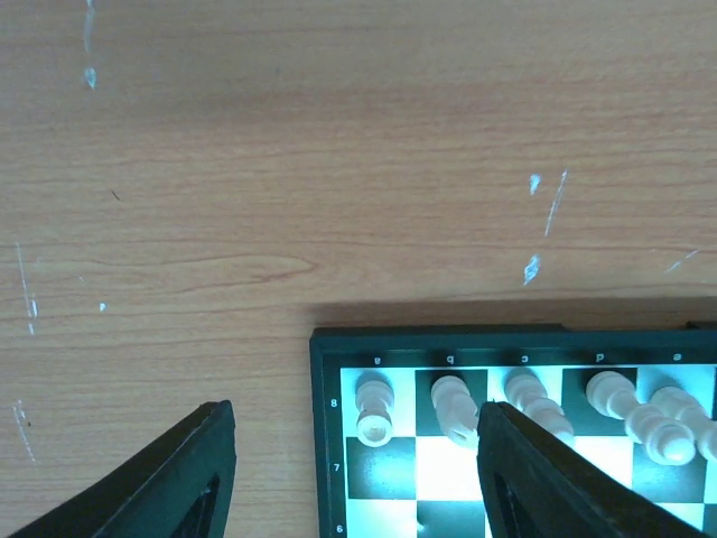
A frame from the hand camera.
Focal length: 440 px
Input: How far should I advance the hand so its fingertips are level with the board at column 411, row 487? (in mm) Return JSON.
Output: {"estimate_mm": 68}
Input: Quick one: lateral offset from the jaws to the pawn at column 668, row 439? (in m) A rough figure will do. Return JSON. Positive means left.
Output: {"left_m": -0.10}
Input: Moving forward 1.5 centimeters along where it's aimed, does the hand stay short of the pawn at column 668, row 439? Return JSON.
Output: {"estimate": true}
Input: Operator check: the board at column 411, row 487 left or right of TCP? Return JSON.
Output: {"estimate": "right"}
